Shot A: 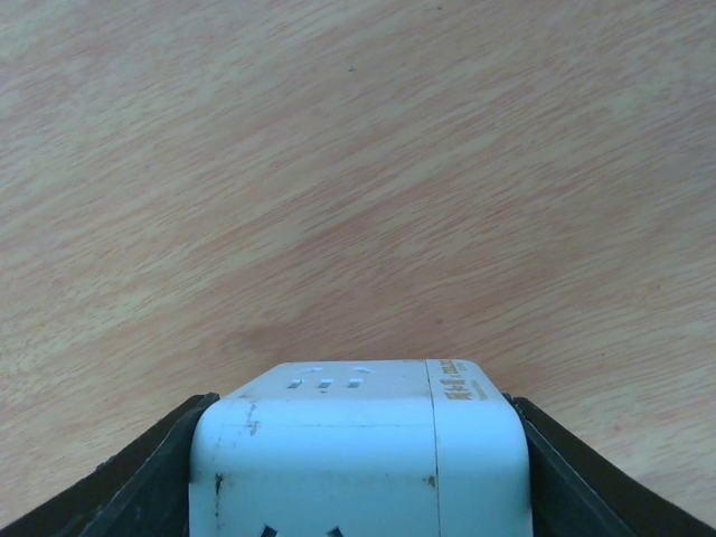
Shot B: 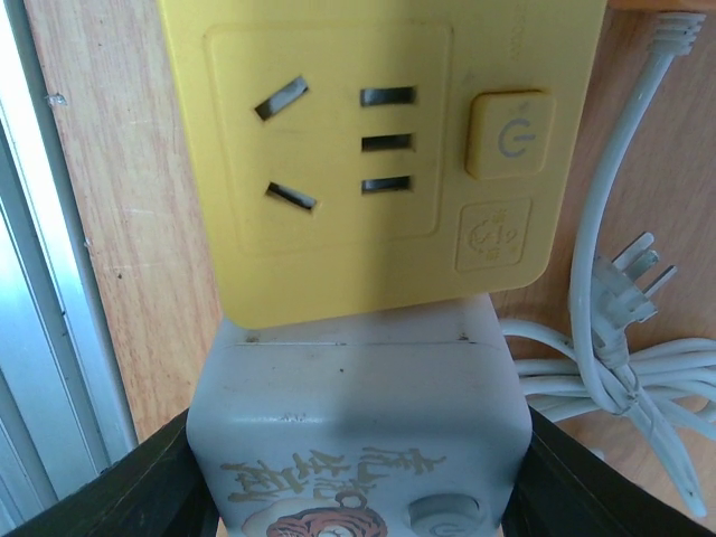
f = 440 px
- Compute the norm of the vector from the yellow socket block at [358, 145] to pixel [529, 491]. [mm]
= 59
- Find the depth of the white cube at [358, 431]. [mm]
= 67
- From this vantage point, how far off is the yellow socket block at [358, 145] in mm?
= 61
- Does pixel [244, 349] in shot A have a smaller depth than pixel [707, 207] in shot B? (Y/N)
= Y
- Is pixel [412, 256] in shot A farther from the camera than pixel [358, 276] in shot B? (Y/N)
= Y
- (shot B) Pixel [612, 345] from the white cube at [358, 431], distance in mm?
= 165
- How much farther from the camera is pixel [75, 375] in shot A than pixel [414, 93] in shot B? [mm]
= 83
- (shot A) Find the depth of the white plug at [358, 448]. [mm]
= 68
